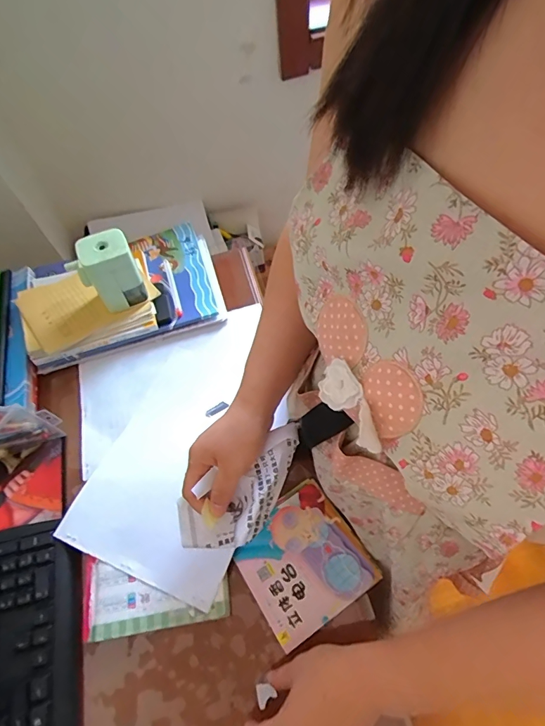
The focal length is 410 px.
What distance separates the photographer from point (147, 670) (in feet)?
1.438

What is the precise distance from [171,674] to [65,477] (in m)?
0.278

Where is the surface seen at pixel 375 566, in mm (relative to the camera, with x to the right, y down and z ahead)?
(116, 228, 454)

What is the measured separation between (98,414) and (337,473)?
0.388m

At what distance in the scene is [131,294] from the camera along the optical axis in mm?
618

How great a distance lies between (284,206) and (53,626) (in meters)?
1.082

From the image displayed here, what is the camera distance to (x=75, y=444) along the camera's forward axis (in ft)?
1.908

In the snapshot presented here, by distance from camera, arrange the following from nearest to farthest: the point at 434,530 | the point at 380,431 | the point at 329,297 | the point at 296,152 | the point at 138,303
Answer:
the point at 380,431 → the point at 329,297 → the point at 434,530 → the point at 138,303 → the point at 296,152

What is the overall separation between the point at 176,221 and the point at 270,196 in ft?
1.089

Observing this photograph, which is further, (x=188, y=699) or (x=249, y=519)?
(x=188, y=699)

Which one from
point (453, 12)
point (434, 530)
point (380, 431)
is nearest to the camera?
point (453, 12)

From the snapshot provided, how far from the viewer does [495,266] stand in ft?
0.572

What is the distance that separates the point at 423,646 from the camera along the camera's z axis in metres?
0.312

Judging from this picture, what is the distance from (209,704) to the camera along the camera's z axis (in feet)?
1.378

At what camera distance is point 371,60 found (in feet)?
0.600

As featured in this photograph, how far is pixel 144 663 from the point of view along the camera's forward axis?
0.441 m

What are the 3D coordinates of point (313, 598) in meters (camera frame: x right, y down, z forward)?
(0.046, 0.260, 0.447)

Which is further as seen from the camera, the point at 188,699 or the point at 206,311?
the point at 206,311

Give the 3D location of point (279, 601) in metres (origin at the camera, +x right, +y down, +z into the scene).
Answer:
(0.008, 0.264, 0.449)

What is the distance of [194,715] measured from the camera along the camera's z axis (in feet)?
1.364

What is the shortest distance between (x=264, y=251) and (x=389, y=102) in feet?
3.260

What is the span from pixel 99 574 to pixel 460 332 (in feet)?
1.561

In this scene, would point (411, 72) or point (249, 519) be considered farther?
point (249, 519)
